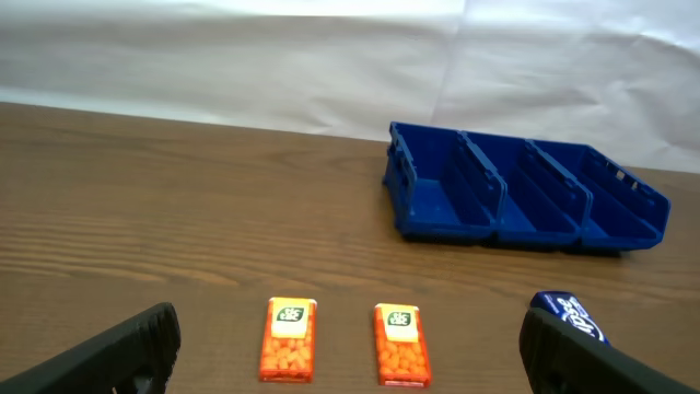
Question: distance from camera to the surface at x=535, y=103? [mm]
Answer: 597 mm

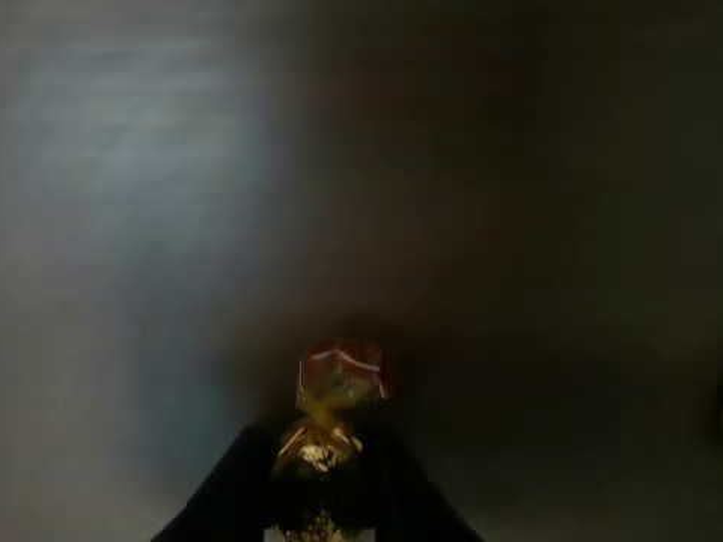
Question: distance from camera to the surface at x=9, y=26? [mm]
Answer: 77 mm

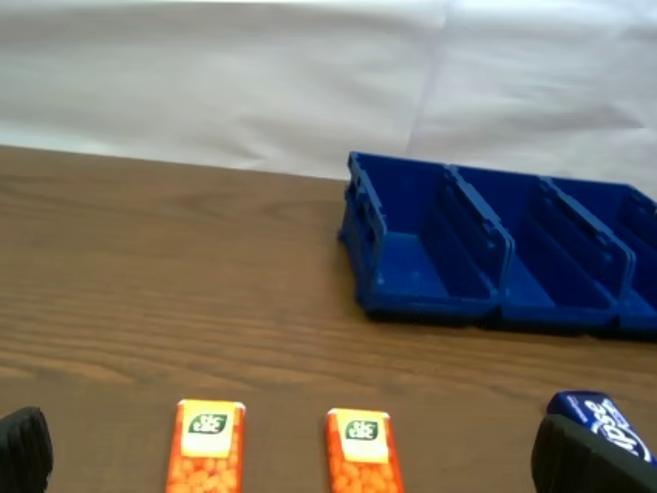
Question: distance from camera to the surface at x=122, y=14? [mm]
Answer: 495 mm

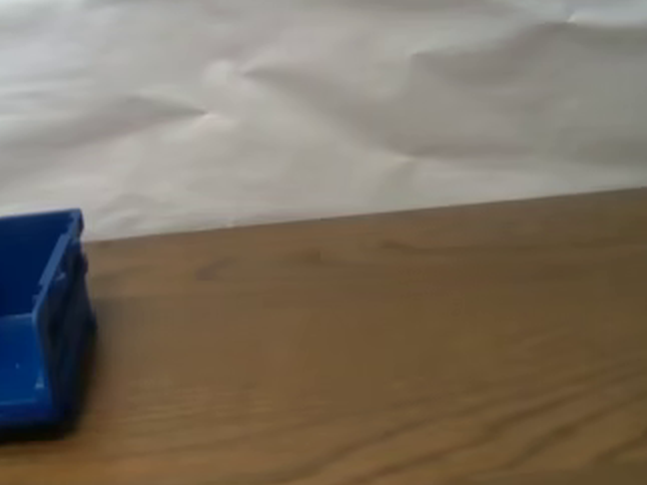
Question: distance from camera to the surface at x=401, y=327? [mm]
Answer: 461 mm

